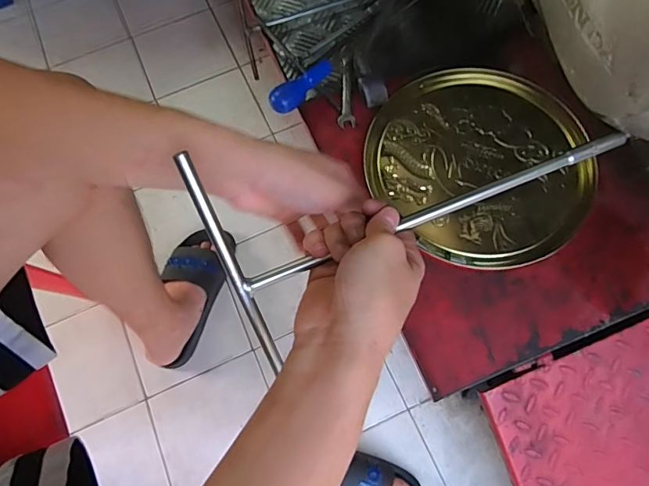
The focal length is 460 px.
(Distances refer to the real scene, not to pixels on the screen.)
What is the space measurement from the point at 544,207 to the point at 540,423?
29.7 centimetres

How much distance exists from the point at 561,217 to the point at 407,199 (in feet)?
0.572

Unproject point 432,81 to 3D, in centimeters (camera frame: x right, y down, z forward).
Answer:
(14.0, -20.9, 59.1)

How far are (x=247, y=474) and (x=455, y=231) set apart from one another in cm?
37.0

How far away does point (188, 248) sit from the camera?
0.838m

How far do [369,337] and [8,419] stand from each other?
0.368 meters

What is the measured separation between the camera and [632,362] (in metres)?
0.622

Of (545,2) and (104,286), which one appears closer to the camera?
(545,2)

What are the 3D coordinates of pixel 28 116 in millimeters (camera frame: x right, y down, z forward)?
(-178, -76, 275)

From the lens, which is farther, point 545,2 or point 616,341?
point 616,341

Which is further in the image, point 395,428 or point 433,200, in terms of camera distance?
point 395,428

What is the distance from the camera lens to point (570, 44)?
0.307 m

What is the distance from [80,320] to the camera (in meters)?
0.825

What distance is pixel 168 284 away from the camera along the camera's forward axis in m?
0.789

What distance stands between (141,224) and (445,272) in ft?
1.150

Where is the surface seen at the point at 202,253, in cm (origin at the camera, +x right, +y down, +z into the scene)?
(-21.9, 1.9, 82.4)

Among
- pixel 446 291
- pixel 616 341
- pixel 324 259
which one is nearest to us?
pixel 324 259

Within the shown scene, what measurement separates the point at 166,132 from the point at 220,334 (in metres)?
0.574

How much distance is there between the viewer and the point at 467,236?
0.513 metres

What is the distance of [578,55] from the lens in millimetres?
305

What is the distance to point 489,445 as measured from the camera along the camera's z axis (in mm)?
735

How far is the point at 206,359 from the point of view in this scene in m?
0.801

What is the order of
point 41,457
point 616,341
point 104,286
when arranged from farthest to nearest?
1. point 616,341
2. point 104,286
3. point 41,457
